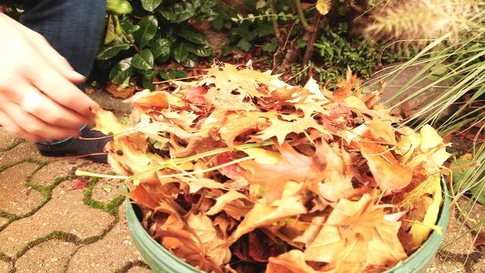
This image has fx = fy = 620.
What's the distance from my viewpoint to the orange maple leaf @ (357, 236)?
3.0ft
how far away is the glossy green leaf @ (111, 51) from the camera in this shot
5.9ft
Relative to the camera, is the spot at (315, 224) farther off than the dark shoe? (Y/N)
N
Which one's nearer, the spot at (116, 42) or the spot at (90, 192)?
The spot at (90, 192)
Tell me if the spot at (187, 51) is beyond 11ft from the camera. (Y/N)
N
